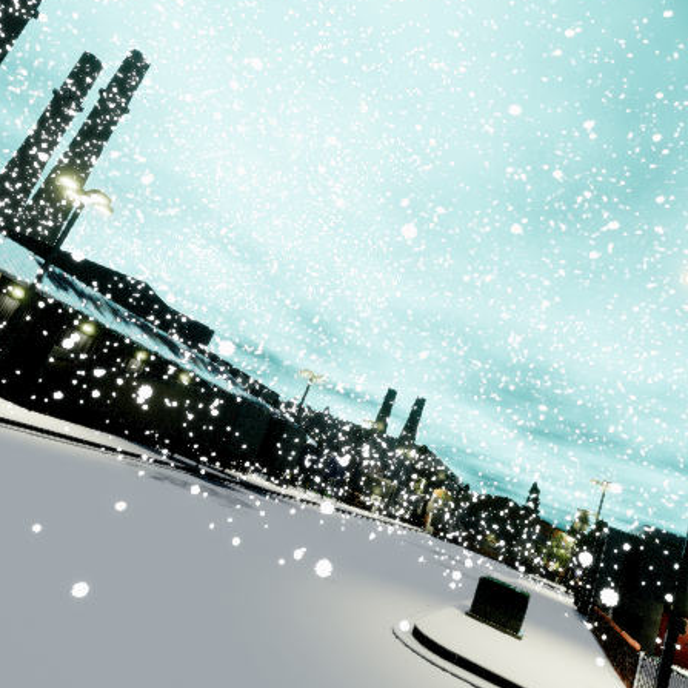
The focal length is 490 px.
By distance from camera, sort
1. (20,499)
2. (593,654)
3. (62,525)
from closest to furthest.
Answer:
(62,525) < (20,499) < (593,654)

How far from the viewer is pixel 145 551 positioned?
8.53 meters

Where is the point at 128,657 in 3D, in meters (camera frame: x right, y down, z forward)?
(-2.07, 3.05, 4.69)

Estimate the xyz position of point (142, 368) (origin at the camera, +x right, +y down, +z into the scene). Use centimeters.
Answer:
(-1553, 214, 3896)

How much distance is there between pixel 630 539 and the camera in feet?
77.7

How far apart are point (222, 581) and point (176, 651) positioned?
3.42 m

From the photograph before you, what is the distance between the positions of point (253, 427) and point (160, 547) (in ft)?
56.4

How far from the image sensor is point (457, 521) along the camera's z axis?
246ft

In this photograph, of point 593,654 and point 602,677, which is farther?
point 593,654

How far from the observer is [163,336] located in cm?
3865

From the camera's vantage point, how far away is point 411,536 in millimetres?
48795

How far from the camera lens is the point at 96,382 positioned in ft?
98.7

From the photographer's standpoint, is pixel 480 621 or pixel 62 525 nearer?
pixel 62 525

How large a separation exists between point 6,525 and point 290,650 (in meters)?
4.50

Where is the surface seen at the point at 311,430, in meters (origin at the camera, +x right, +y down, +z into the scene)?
(-4.40, 12.47, 68.87)

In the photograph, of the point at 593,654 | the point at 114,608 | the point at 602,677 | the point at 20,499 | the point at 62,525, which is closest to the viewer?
the point at 114,608

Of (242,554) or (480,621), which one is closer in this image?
(242,554)

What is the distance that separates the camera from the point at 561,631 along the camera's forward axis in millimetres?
16661

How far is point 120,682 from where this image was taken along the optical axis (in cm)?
423

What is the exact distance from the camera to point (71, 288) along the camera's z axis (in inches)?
1186

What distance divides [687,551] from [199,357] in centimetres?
3778

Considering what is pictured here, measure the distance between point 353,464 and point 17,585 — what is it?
6808cm

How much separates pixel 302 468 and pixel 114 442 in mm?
45442
